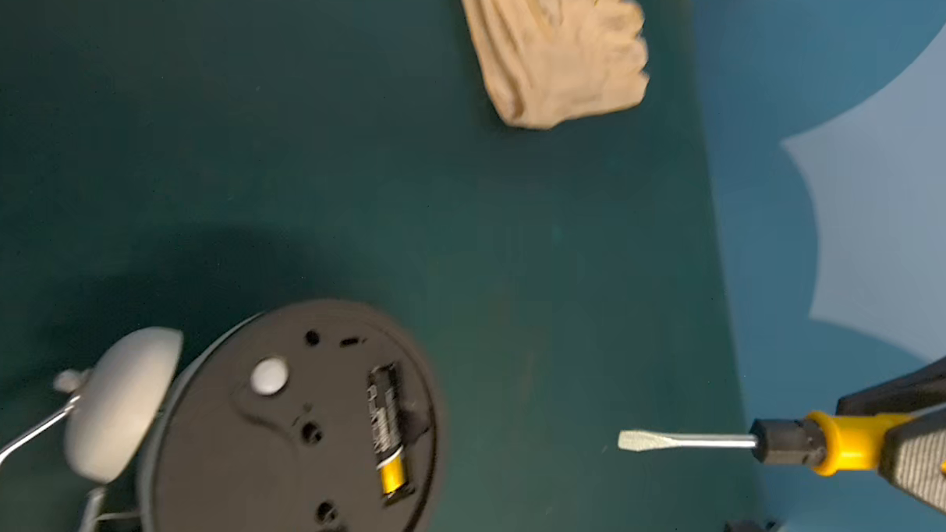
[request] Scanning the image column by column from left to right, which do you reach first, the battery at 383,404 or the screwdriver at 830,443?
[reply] The battery
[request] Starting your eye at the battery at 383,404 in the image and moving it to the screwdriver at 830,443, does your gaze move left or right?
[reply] Right
